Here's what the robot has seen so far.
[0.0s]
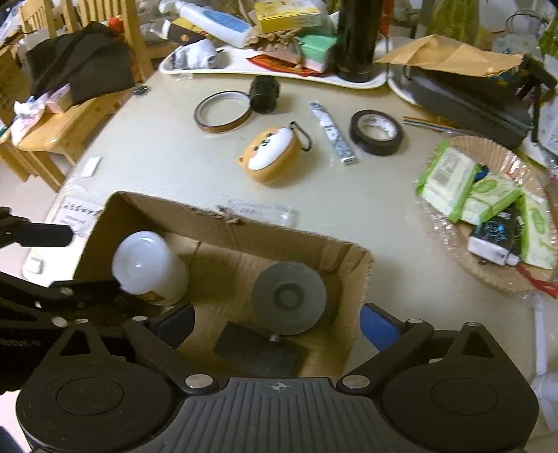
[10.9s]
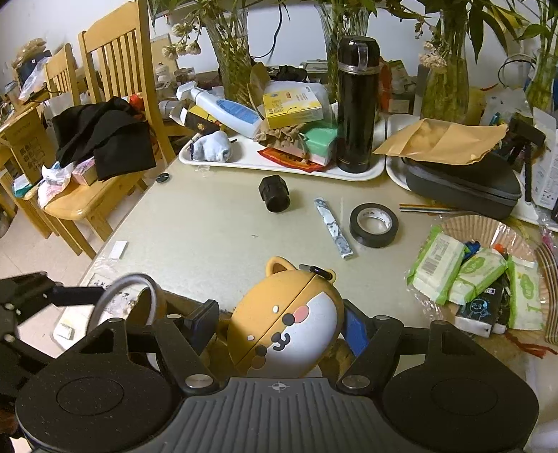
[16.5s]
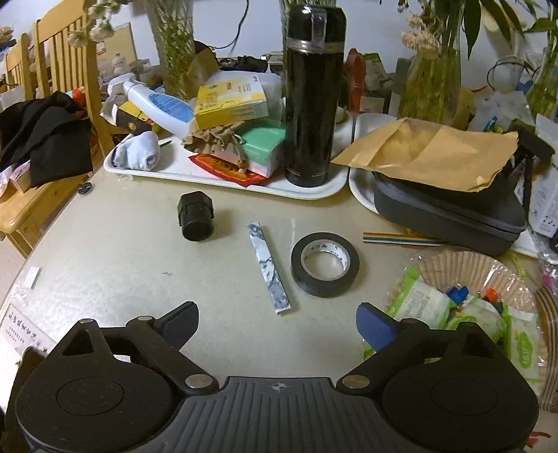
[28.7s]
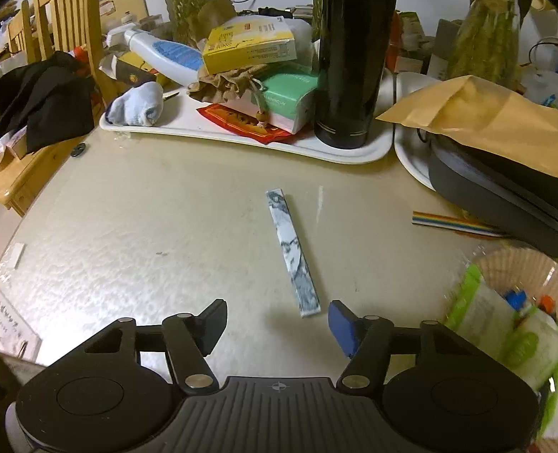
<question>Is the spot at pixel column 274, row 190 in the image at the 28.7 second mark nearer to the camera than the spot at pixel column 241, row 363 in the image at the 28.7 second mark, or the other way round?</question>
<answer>spot at pixel column 241, row 363 in the image at the 28.7 second mark</answer>
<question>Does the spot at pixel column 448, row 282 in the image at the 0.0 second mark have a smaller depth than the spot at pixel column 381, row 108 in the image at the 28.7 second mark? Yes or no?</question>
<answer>yes</answer>
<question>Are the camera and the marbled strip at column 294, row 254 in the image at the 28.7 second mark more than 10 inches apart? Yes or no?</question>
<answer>no</answer>
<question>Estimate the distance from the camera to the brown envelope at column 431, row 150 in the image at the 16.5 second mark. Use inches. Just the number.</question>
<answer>9.4</answer>
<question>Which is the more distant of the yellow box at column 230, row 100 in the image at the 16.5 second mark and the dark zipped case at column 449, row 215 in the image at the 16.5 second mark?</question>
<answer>yellow box</answer>
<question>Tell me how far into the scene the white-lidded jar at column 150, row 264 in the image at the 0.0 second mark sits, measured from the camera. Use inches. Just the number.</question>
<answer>7.6</answer>
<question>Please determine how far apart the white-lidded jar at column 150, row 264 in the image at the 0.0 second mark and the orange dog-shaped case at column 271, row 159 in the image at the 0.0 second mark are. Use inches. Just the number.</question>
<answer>6.0</answer>
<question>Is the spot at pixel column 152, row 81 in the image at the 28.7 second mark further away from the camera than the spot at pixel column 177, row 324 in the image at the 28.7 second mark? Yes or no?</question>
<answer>yes</answer>
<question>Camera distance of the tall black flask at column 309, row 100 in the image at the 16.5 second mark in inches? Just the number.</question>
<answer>10.8</answer>
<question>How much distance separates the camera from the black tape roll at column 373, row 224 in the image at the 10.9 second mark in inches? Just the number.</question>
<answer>15.1</answer>
